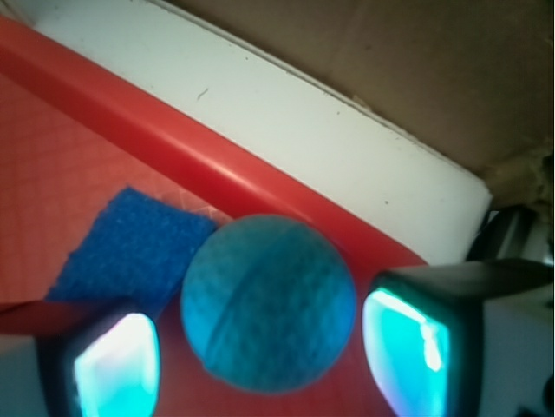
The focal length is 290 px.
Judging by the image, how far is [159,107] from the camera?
9.4 cm

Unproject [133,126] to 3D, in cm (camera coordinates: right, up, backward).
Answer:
(-4.4, 2.9, -9.5)

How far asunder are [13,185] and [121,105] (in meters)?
0.053

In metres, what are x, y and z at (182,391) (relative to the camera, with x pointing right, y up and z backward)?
(-0.027, -0.059, -0.092)

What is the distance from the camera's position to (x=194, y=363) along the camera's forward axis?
0.094 metres

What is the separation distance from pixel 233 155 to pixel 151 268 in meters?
0.043

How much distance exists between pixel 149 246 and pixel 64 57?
7.7cm

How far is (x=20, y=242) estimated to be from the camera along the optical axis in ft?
0.318

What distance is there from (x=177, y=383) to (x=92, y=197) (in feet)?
0.231

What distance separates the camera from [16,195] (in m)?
0.099

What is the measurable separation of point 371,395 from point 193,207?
90mm

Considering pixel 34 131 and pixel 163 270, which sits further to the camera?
pixel 34 131

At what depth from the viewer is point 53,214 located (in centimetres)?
9.8

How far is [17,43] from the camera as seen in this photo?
96 millimetres

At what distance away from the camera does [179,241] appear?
0.084 m

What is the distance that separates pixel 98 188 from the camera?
0.100 metres

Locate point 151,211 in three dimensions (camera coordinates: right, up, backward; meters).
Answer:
(-0.034, 0.000, -0.085)

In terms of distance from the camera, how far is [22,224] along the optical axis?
0.098m

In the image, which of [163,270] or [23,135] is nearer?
[163,270]
